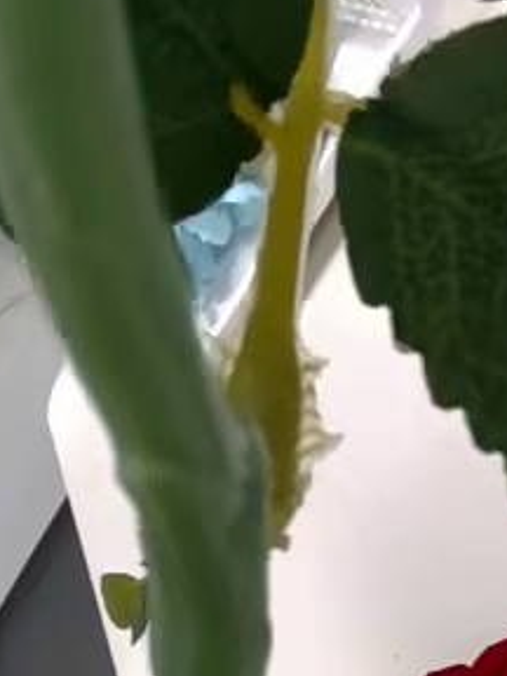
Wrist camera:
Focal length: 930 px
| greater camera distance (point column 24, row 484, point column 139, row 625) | Point column 24, row 484 |
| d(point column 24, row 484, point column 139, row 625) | 2.26 m |
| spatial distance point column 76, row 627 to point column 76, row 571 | 0.20 m |
